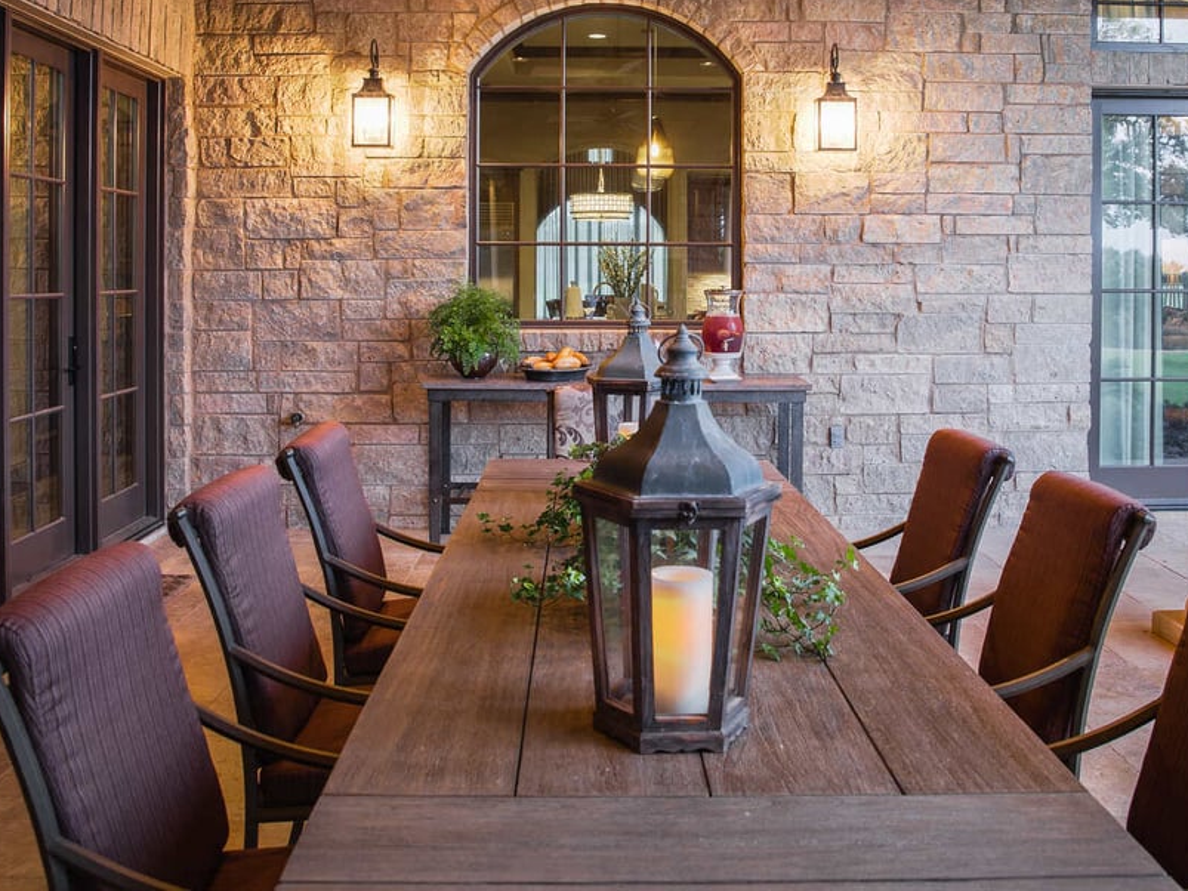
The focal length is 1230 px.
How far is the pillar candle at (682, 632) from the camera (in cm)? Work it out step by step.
Edges: (682, 564), (682, 716)
True size ~ 16.7 cm
Apparent size = 716 - 564 = 152 px
Depth = focal length * true size / apparent size = 1230 * 16.7 / 152 = 135.1 cm
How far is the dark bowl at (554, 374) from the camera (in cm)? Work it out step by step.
Edges: (521, 371), (588, 370)
True size ~ 28.3 cm
Apparent size = sqrt((588 - 521)**2 + (371 - 370)**2) = 67 px
Depth = focal length * true size / apparent size = 1230 * 28.3 / 67 = 519.5 cm
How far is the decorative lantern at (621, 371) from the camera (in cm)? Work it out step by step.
Edges: (641, 300), (599, 443)
True size ~ 28.7 cm
Apparent size = sqrt((641 - 599)**2 + (443 - 300)**2) = 149 px
Depth = focal length * true size / apparent size = 1230 * 28.7 / 149 = 236.9 cm
